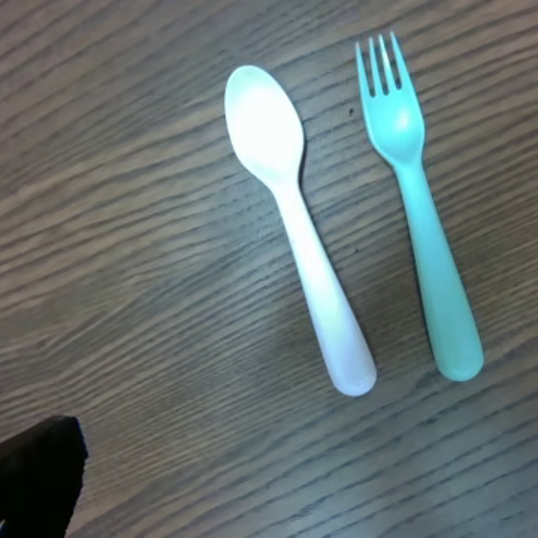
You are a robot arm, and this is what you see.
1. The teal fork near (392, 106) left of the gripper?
no
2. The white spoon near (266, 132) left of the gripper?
yes
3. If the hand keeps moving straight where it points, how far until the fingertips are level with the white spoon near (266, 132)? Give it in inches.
6.0 inches
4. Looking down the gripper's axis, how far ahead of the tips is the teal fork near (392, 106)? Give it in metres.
0.155 metres
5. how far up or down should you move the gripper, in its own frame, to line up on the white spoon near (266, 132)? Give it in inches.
up: 1.4 inches
